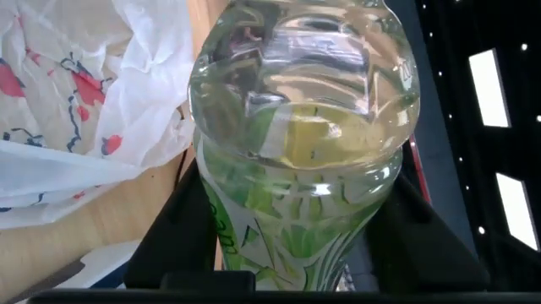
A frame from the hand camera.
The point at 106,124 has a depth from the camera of 28 centimeters.
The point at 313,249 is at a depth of 8 centimeters.
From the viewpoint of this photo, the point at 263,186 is 7 centimeters away.
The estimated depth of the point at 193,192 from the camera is 9 centimeters.
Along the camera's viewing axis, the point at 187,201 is 9 centimeters out.
